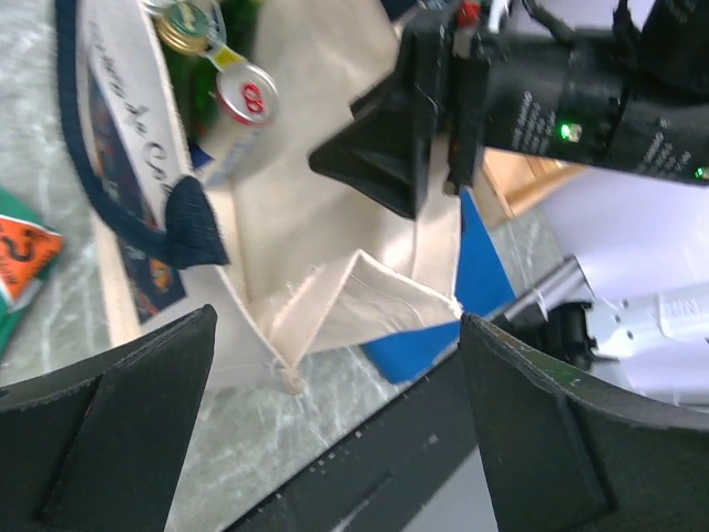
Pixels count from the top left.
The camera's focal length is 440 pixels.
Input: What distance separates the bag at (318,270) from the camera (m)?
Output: 0.211
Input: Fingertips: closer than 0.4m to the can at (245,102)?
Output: yes
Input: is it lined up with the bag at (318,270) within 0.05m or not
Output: yes
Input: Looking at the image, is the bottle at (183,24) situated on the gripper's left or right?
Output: left
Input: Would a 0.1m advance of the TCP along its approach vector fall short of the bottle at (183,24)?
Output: yes
